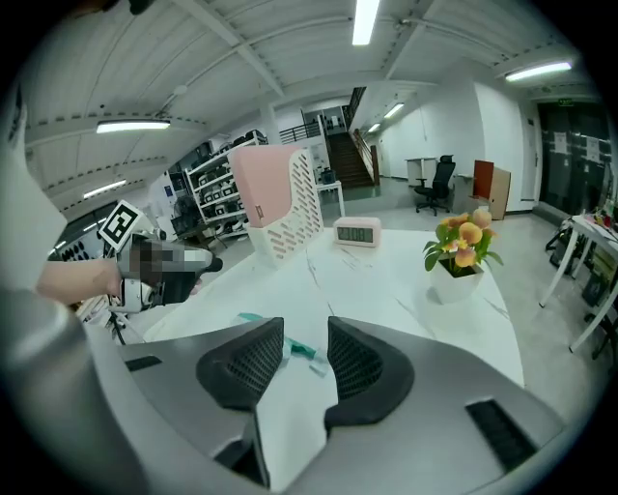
In camera coordinates, the spot at (x=365, y=355) has a depth of 63 millimetres.
The estimated depth of the spot at (x=289, y=135) from the camera is 3761 millimetres.
Measured point to point, the spot at (x=220, y=195) and the spot at (x=224, y=247) are 1213 millimetres apart.
Going straight from the spot at (x=321, y=359) to the spot at (x=365, y=355) covers 147 millimetres.
